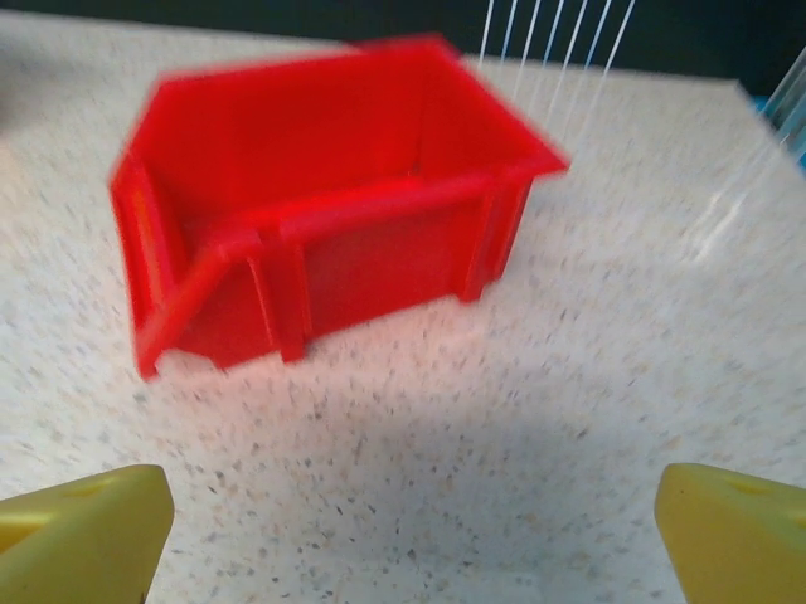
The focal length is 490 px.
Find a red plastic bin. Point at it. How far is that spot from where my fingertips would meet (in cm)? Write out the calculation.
Where the fingertips would meet: pixel (412, 490), depth ≈ 9.3 cm
Red plastic bin: pixel (300, 200), depth ≈ 28.7 cm
Ahead = object depth - fingertip depth = 28.7 - 9.3 = 19.4 cm
Right of the fingertips ≈ -6.2 cm
Down from the fingertips ≈ -9.7 cm
Total distance = sqrt(ahead^2 + right^2 + down^2) = sqrt(19.4^2 + (-6.2)^2 + (-9.7)^2) = 22.6 cm
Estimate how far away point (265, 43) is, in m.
0.414
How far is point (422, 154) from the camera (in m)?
0.293
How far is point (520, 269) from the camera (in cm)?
26.7
